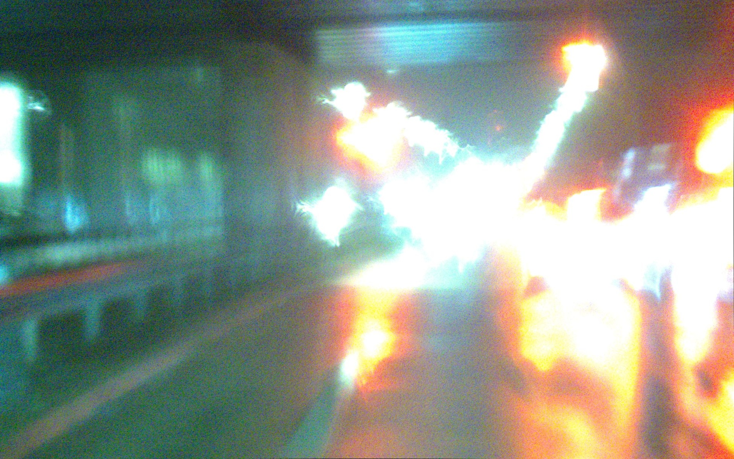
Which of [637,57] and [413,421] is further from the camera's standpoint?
[637,57]

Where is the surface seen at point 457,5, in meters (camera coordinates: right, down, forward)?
(1.68, -3.93, 23.61)

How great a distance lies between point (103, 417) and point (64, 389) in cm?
72

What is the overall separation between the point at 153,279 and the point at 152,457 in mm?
5668

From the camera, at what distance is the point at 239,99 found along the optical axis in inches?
1094

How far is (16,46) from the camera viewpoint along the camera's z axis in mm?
30066

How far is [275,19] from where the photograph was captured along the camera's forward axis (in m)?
27.9

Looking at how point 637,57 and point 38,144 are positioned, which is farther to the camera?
point 38,144

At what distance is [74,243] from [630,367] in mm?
13637

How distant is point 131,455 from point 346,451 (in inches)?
53.7

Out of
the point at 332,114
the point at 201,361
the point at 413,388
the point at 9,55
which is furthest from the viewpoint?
the point at 332,114

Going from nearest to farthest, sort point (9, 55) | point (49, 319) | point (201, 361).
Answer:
1. point (49, 319)
2. point (201, 361)
3. point (9, 55)

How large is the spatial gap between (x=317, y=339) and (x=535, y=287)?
29.5 ft

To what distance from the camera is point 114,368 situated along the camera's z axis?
11176 mm

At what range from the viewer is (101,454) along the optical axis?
8.16 metres

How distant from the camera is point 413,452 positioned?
8388mm

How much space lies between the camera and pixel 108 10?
2443 centimetres

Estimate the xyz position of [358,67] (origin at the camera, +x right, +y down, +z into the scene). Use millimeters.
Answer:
(-151, -4163, 34968)

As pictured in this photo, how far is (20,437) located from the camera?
7884 mm

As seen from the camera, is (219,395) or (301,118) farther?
(301,118)

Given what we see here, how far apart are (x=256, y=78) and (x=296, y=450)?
20.1 meters

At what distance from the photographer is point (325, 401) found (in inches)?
412

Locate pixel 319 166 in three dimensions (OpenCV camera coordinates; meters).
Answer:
(-1.13, -1.45, 32.77)
